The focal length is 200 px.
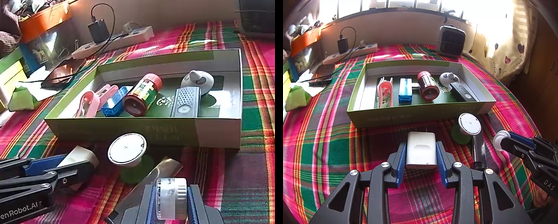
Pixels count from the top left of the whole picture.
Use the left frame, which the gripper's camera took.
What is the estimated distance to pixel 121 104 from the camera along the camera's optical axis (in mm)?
268

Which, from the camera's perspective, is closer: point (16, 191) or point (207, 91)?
point (16, 191)

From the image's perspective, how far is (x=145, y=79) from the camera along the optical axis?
25.5cm

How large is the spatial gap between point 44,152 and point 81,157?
104 mm

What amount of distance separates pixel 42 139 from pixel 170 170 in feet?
0.736

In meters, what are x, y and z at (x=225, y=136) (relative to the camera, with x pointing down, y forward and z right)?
(0.020, 0.159, 0.074)

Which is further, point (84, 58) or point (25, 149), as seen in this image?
point (84, 58)

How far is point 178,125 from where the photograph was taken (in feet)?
0.564

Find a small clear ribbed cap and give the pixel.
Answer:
(171, 198)

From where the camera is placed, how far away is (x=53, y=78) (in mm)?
440

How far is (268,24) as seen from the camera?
1.041ft

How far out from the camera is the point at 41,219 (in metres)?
0.173

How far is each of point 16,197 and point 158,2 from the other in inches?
25.57

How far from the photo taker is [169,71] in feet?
1.006

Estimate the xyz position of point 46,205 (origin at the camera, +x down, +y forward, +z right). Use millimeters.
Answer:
(59, 117, -64)

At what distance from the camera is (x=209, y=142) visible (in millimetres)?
171

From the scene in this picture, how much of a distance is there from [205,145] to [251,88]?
11.4cm

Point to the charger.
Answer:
[79, 155]

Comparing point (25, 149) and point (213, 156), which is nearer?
point (213, 156)
